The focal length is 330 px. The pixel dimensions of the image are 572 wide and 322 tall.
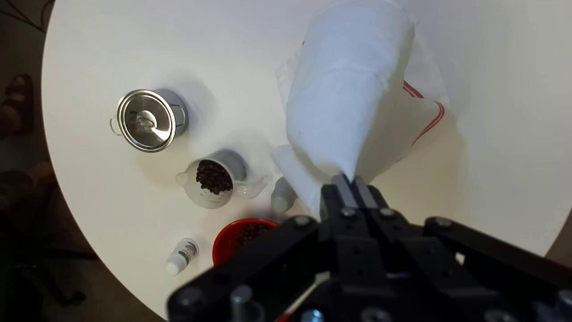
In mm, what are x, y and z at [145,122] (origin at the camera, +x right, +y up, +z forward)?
(-221, 62, 509)

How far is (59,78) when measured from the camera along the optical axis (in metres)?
0.595

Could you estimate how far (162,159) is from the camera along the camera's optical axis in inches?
23.65

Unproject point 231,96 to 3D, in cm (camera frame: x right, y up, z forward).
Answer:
(-9.3, 10.8, 54.2)

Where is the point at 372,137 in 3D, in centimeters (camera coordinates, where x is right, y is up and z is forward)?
(4.4, 1.2, 16.8)

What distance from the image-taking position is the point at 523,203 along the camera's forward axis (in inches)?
20.14

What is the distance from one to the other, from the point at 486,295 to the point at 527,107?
0.504 meters

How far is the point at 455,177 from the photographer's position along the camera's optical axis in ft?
1.701

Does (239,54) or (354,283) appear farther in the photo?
(239,54)

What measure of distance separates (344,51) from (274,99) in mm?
363

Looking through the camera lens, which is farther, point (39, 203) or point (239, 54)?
point (39, 203)

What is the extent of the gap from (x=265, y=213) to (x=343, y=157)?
44.3 centimetres

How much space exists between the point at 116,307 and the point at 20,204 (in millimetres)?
645

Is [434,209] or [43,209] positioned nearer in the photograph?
[434,209]

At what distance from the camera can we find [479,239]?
0.373 feet

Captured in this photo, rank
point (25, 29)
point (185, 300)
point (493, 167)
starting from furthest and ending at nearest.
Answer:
point (25, 29)
point (493, 167)
point (185, 300)

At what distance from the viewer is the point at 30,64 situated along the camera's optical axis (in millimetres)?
1393

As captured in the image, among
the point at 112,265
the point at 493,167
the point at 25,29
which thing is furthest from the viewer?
the point at 25,29

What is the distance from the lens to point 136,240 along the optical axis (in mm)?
664

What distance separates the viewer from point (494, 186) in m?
0.512

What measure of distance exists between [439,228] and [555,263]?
34 millimetres

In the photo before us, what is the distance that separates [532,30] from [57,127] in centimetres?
79.9

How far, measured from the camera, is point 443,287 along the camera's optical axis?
0.085 m
